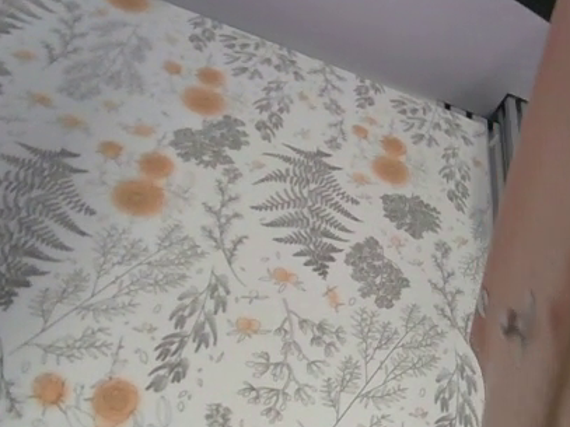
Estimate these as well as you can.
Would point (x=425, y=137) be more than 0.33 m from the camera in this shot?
yes

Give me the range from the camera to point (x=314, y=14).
76.0 cm

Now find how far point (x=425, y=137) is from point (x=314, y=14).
22.2 cm

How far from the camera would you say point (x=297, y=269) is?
48.9 cm

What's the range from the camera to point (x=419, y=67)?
77.6 cm

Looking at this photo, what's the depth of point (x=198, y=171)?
53.5 cm

